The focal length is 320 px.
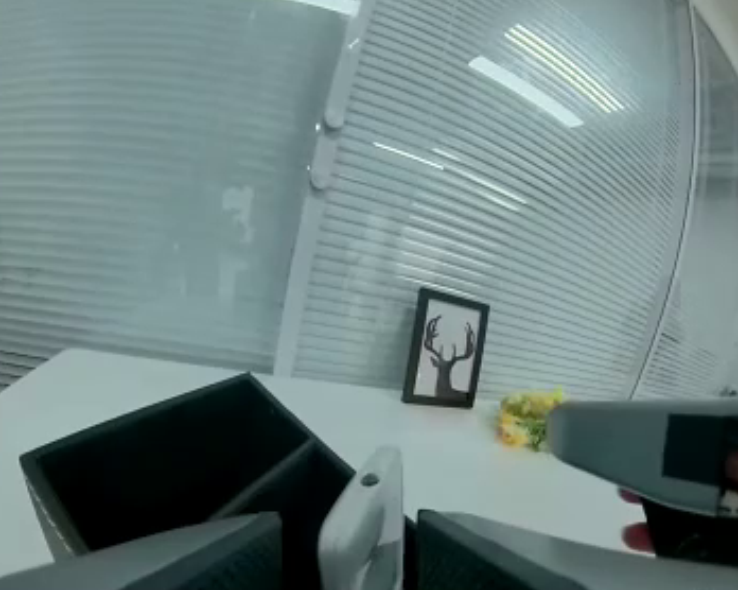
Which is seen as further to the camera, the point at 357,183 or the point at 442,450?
the point at 357,183

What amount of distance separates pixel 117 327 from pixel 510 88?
33.99 inches

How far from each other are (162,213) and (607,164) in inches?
38.15

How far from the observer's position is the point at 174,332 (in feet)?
1.574

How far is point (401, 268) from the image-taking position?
58.3cm

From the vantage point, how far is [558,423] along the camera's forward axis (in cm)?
12.0

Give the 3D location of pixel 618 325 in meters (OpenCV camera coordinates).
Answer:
(0.716, 0.063, 0.803)

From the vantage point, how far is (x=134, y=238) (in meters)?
0.441

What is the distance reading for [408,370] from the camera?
22.26 inches

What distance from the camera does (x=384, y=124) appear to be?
53.7 cm

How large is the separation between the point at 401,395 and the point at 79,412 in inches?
19.57

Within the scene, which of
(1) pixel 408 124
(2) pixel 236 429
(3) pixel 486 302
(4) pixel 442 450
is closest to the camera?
(2) pixel 236 429

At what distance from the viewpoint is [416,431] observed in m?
0.463

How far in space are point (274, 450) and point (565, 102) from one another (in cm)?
87.3

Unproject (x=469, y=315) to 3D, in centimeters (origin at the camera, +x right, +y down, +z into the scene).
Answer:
(19.6, 3.6, 61.2)

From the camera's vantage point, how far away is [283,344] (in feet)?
1.716

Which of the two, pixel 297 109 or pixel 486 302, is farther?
pixel 486 302

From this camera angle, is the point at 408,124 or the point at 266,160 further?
the point at 408,124

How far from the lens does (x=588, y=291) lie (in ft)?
2.431

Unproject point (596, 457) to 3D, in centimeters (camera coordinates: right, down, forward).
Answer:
(8.7, 5.7, 9.7)

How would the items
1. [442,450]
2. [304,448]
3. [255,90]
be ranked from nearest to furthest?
[304,448]
[442,450]
[255,90]

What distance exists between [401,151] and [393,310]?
0.282m

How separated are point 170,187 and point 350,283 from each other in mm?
334
